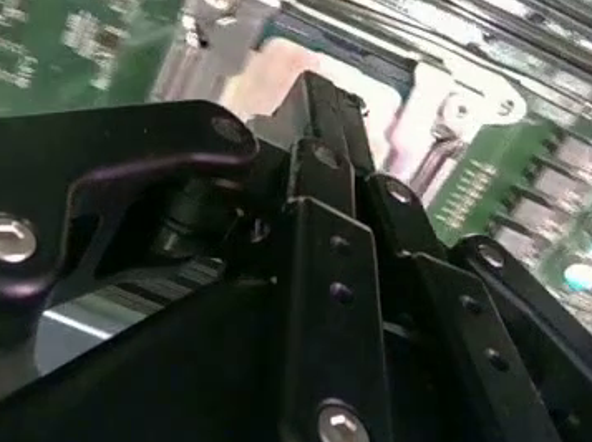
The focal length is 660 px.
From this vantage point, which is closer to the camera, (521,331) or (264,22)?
(521,331)

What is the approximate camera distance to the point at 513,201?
19.2 cm

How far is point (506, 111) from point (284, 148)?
0.08 metres

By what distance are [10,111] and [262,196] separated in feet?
0.36

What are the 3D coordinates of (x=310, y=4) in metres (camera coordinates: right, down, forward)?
(0.004, -0.056, 0.164)

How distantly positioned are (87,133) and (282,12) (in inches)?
3.43

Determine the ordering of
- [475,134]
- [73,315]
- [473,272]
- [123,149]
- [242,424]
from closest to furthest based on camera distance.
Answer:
1. [242,424]
2. [123,149]
3. [473,272]
4. [475,134]
5. [73,315]

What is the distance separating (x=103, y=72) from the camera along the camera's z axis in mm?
179

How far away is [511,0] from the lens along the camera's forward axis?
163 millimetres

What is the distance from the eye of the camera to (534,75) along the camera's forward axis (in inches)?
6.86

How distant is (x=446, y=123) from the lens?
0.18m

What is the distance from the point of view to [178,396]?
0.07m

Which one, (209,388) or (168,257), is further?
(168,257)

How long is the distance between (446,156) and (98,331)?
123mm

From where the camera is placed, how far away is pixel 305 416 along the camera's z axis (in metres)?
0.07

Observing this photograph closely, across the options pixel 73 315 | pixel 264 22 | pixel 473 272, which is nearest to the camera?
pixel 473 272

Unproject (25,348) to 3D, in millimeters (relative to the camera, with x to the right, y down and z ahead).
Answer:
(-30, 14, 73)

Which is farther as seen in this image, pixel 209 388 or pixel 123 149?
pixel 123 149

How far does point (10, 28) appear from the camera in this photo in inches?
6.83

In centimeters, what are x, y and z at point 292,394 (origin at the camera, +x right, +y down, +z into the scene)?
(0.0, 1.7, 6.7)

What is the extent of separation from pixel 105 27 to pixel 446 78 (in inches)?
3.65

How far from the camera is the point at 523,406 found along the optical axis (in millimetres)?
82
